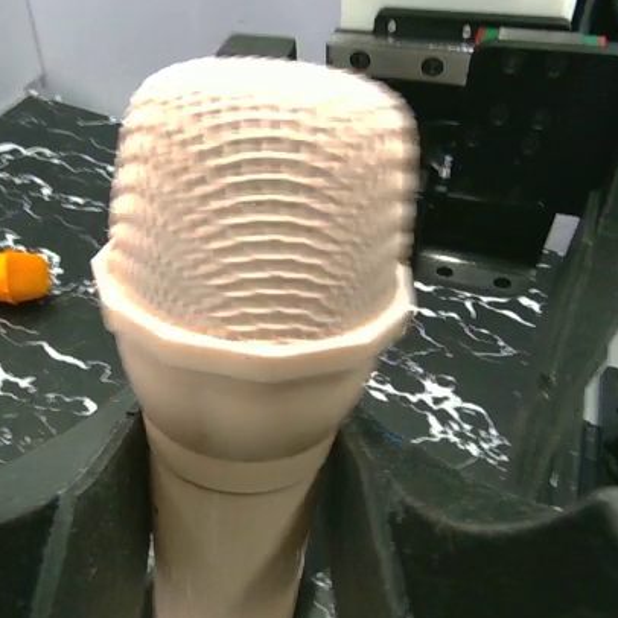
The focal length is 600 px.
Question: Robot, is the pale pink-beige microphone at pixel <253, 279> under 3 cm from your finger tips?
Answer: No.

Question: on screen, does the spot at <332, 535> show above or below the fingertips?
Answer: Below.

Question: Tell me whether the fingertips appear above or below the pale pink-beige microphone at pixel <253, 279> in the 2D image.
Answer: Below.

